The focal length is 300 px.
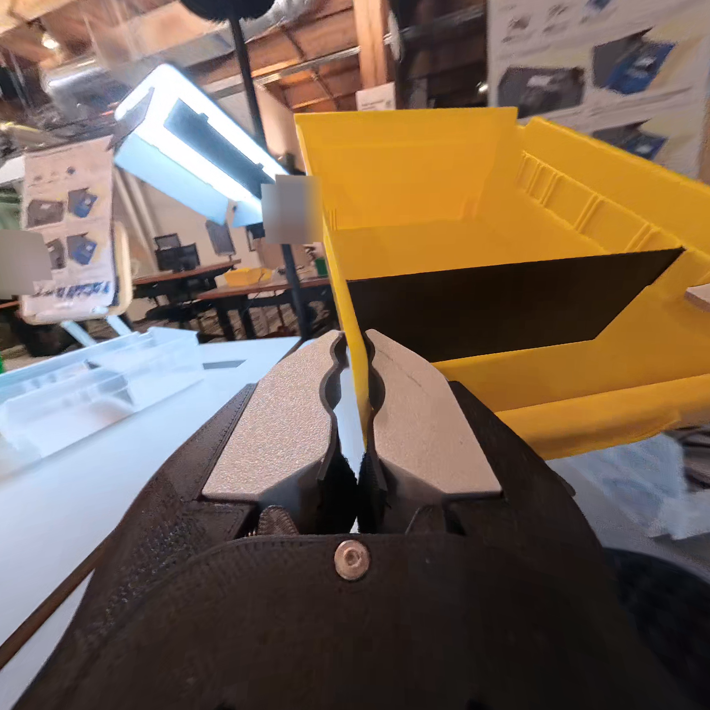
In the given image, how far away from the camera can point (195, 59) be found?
278.6 centimetres

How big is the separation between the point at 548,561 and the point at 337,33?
17.249ft

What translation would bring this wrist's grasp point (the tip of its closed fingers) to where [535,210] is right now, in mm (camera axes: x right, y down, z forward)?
(163, -121, 125)

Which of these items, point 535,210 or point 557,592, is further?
point 535,210

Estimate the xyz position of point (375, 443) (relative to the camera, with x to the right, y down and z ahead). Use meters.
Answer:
(0.005, 0.022, 0.074)

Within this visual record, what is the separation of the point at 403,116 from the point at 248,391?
0.30 meters

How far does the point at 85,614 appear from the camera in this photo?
0.05 metres

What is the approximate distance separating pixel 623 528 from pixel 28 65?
6.43m

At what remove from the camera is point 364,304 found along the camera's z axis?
0.518ft

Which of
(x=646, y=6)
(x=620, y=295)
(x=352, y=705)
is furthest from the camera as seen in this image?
(x=646, y=6)

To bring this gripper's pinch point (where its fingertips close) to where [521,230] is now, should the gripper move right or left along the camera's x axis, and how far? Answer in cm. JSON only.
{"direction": "right", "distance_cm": 16.0}

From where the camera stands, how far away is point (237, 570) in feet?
0.16

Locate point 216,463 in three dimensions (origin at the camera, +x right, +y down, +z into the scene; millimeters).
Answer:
(-33, 26, 70)

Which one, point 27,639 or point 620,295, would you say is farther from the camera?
point 27,639

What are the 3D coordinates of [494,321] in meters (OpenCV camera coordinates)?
(0.084, -0.020, 0.180)

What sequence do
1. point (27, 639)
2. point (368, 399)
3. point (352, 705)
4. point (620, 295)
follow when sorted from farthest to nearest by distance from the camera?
point (27, 639)
point (620, 295)
point (368, 399)
point (352, 705)

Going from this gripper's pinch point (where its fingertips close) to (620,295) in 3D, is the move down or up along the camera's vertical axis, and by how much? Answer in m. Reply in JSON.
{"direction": "up", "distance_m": 0.026}

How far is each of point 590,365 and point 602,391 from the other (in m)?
0.02

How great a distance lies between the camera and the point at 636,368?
0.610ft

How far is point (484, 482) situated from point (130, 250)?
286.2 centimetres

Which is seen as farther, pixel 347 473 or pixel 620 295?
pixel 347 473

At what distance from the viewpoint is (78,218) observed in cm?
75.0

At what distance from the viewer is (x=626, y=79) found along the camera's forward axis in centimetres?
43.2

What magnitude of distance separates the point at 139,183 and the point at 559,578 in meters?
6.51

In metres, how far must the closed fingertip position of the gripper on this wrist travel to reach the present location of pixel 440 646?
0.12

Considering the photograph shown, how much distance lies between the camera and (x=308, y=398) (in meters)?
0.09

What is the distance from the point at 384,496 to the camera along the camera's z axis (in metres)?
0.07
